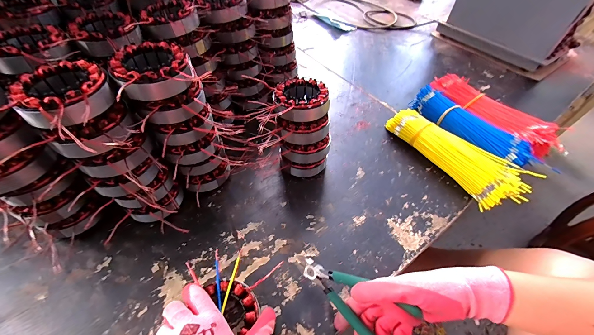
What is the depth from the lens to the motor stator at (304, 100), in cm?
41.7
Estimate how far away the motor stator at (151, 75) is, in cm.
31.4
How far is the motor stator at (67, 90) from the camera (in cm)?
27.5
